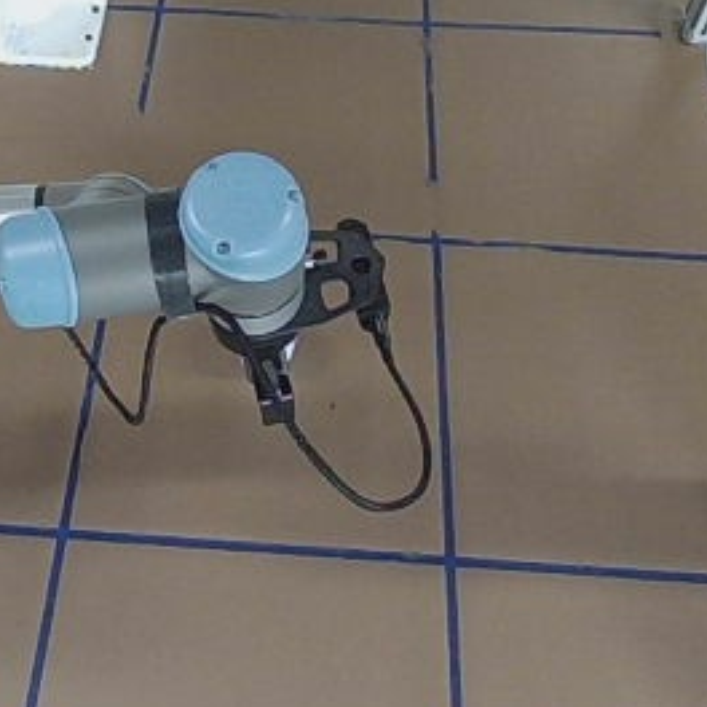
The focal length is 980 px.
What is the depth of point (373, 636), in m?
0.964
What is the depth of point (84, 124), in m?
1.349
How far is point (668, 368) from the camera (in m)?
1.136
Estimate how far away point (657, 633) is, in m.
0.968
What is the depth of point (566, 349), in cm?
115.2
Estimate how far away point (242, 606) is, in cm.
98.1
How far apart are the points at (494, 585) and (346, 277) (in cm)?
44.5
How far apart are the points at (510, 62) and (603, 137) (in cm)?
17.8
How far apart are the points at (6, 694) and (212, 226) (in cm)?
59.8
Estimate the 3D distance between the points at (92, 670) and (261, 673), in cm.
16.3
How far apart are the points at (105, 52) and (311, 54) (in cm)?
30.0
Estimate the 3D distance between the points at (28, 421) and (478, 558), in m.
0.505
